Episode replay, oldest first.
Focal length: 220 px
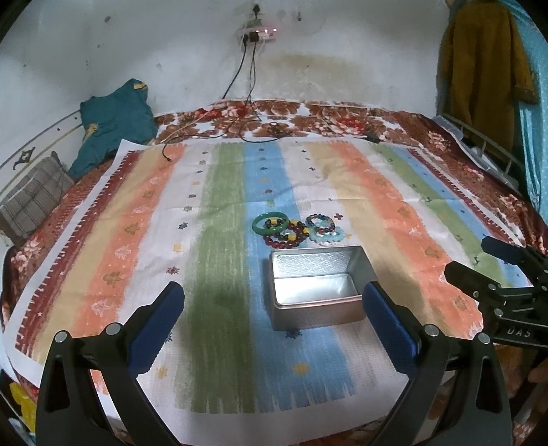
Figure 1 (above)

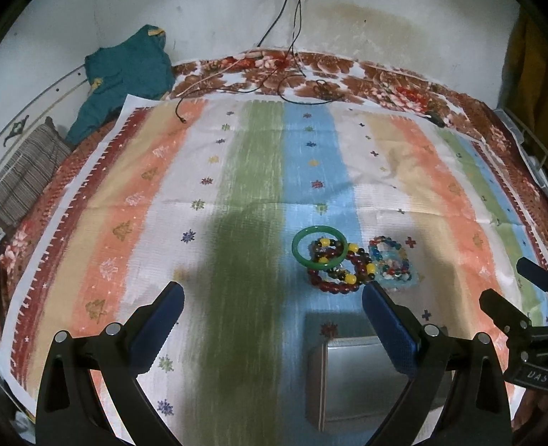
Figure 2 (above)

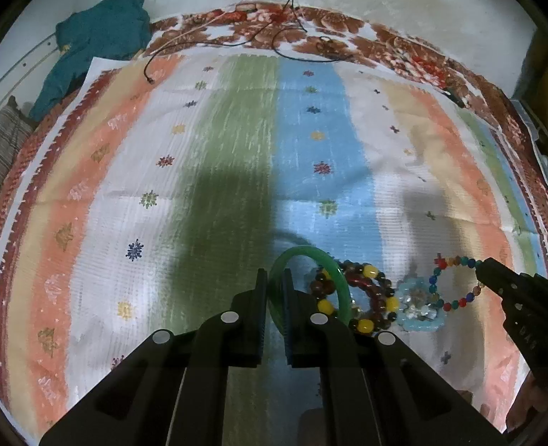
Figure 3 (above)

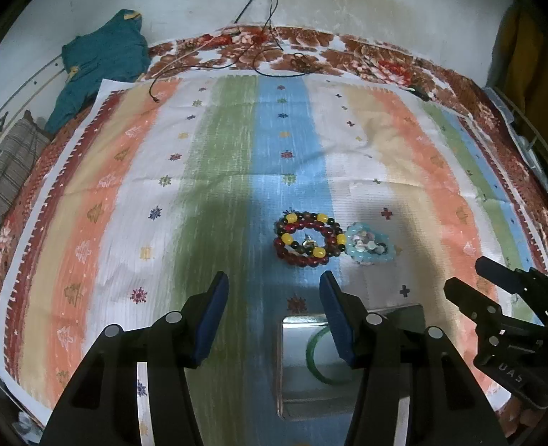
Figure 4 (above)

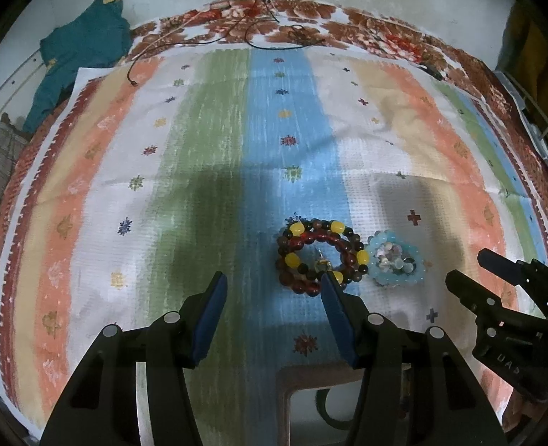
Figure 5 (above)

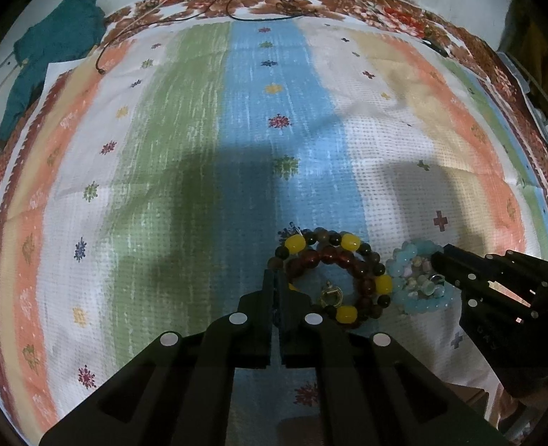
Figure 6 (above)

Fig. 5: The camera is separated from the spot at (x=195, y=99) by 11.8 inches.
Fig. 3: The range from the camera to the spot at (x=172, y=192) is 8.5 inches.
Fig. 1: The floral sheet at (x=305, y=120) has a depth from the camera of 36.6 inches.
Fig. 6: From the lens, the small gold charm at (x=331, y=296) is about 5.7 inches away.
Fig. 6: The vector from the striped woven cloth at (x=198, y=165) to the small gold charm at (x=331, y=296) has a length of 5.8 inches.
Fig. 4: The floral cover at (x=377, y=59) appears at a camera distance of 23.0 inches.
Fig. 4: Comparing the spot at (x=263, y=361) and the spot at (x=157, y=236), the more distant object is the spot at (x=157, y=236).
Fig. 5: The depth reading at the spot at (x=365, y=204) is 8.9 inches.
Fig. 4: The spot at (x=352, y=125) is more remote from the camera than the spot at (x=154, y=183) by 3.9 inches.
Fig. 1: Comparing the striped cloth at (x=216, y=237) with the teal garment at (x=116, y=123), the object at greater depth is the teal garment.
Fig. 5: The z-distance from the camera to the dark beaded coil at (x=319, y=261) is 8.0 inches.
